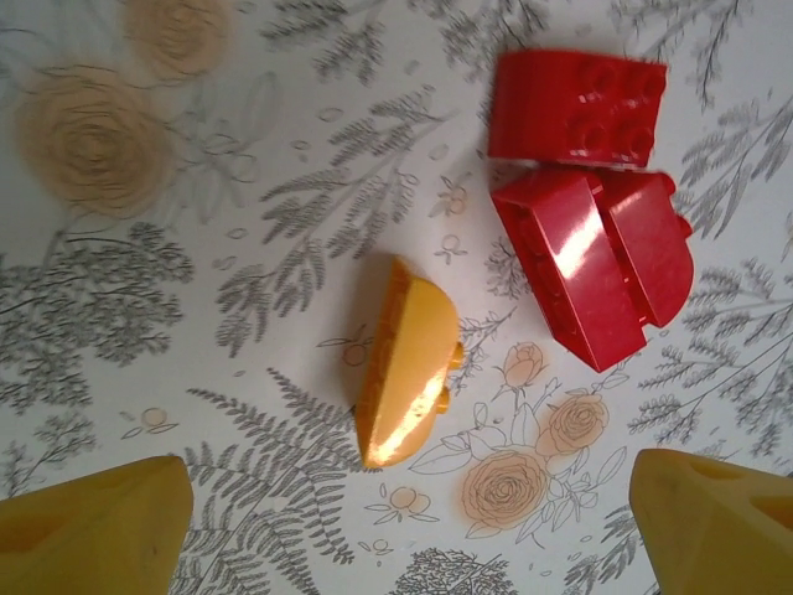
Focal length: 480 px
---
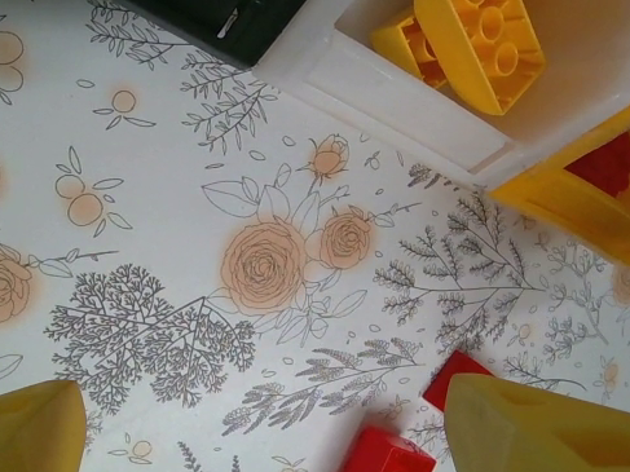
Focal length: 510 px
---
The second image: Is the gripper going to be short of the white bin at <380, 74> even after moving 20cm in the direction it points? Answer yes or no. No
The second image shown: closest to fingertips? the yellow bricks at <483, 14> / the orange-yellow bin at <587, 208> yellow bricks
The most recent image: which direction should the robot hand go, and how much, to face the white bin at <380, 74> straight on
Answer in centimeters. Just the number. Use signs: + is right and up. (4.2, 3.9)
